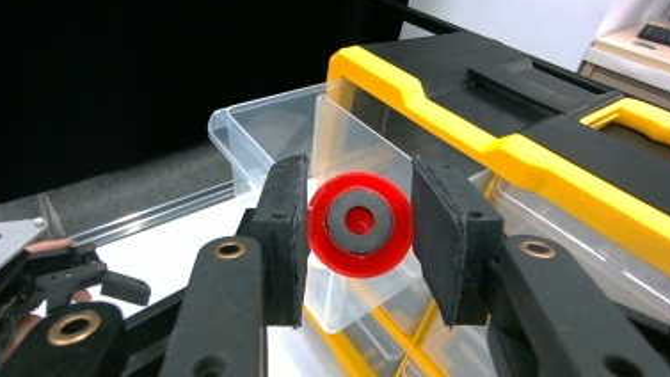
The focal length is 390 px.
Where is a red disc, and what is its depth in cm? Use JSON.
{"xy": [356, 265], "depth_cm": 11.0}
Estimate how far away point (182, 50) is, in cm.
131.8
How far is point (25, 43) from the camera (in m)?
1.045
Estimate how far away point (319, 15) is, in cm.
156.6
